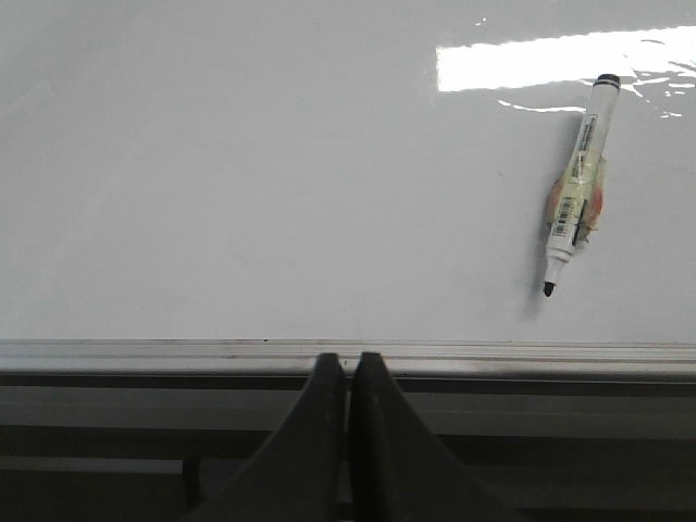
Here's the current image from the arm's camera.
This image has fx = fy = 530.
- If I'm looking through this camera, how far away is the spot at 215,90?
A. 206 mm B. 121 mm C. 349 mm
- C
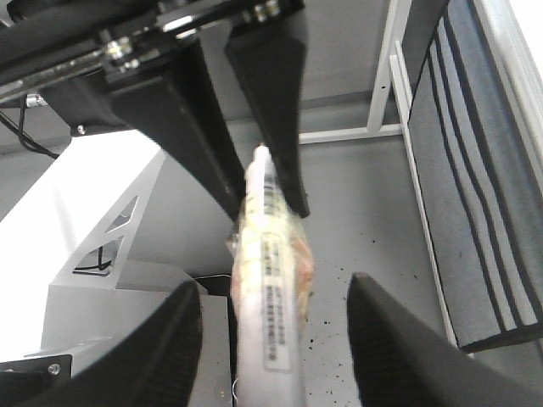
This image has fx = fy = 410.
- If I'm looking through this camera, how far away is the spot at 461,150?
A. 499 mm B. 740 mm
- A
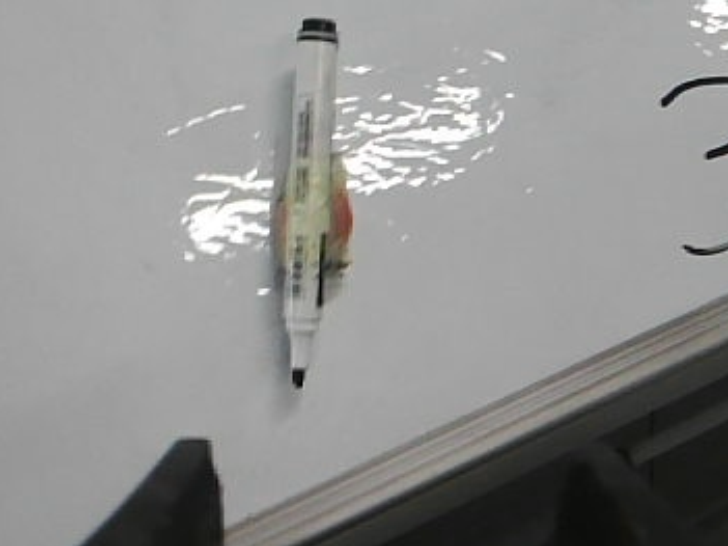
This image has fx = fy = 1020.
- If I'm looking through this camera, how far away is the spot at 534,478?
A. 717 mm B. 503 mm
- B
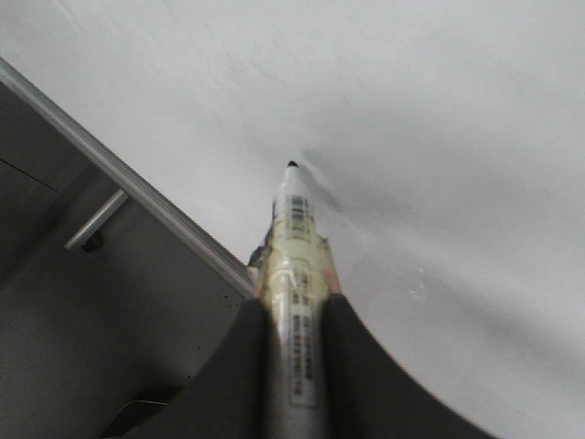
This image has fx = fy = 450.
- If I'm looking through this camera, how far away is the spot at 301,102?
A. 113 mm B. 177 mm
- B
